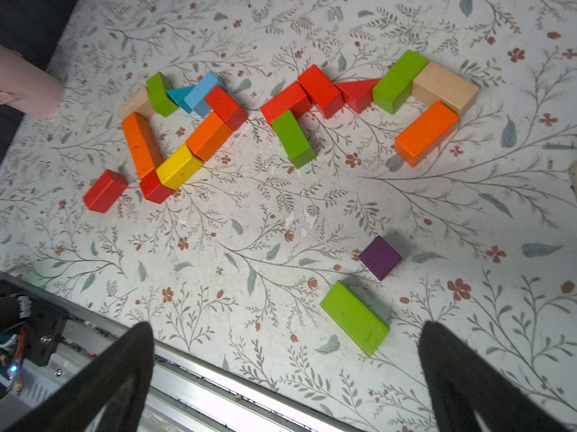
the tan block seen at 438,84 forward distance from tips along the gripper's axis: 0.247 meters
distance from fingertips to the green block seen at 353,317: 0.185 meters
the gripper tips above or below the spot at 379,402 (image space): Above
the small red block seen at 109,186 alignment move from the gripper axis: Left by 0.280 meters and down by 0.103 meters
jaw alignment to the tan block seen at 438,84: Right by 0.156 meters and up by 0.044 meters
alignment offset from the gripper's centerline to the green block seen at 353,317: Right by 0.057 meters and down by 0.132 meters
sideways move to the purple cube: Right by 0.085 meters
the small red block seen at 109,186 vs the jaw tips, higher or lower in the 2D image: Higher
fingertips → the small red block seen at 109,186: 0.428 meters
